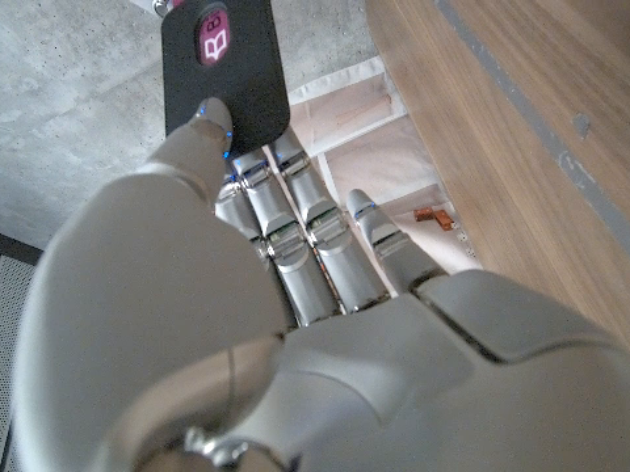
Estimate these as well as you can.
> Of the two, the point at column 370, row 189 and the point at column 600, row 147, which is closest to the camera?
point at column 600, row 147
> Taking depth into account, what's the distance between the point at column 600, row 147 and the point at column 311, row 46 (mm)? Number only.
728
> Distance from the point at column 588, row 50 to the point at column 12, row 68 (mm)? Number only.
1032
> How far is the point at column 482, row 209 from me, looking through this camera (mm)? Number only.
444
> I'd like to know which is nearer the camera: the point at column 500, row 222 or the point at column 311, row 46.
point at column 500, row 222
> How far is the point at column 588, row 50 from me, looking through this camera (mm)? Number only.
225
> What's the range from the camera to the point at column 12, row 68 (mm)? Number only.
635
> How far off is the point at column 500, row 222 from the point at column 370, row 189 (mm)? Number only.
268
